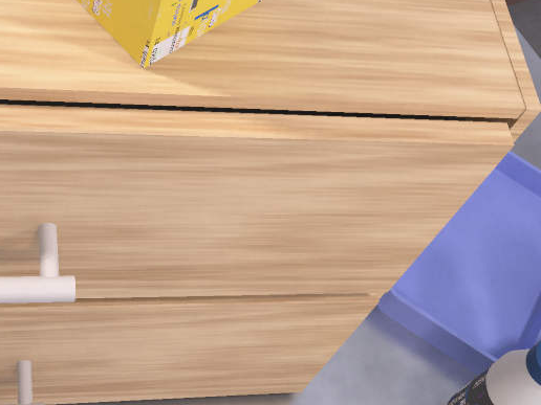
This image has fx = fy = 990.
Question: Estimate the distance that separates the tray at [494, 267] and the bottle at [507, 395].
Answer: around 7.1 in

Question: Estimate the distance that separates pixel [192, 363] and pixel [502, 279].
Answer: around 11.7 in

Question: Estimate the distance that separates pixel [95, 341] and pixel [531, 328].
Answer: around 14.7 in

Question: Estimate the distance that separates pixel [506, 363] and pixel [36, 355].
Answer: around 11.6 in

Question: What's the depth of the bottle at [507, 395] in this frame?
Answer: around 24.7 in

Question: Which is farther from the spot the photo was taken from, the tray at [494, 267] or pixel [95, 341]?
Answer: the tray at [494, 267]

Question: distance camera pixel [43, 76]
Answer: around 14.5 in

